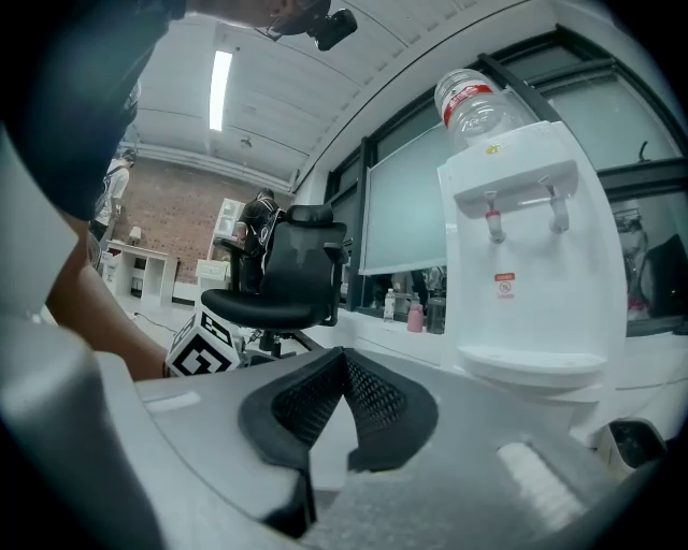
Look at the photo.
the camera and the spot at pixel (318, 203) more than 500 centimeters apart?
no
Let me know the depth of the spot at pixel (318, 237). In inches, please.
41.8 inches
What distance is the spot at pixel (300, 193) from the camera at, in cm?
282.0 centimeters
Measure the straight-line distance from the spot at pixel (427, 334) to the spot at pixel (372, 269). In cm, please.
82.9 centimeters
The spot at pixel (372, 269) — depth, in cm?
143.3 centimeters
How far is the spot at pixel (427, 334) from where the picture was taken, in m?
0.671 meters
